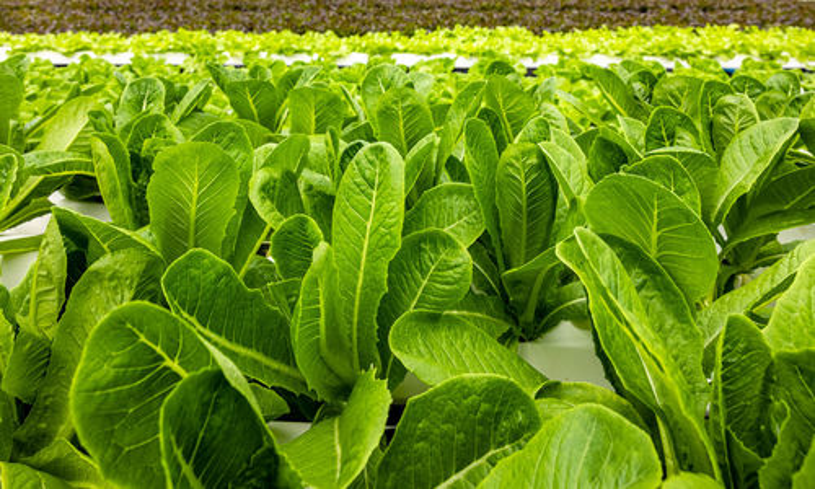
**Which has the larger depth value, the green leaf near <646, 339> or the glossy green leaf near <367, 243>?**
the glossy green leaf

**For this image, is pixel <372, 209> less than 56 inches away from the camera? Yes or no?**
yes

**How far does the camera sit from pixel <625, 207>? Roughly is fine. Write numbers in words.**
twenty-five inches

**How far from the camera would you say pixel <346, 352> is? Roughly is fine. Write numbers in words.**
twenty-six inches

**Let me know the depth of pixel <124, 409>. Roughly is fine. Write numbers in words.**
nineteen inches

